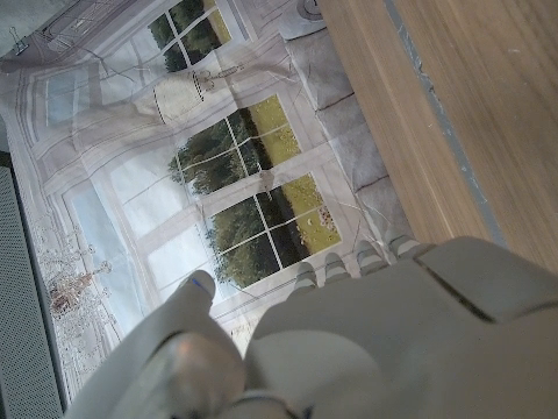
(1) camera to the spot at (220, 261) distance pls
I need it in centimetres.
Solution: 50.9 cm
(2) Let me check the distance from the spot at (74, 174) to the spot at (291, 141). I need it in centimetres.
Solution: 50.8 cm
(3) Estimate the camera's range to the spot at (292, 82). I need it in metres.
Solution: 0.589 m
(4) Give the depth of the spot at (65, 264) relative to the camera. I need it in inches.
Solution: 25.4 in
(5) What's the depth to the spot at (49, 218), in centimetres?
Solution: 66.6 cm
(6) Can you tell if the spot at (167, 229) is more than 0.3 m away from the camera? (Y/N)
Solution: Y
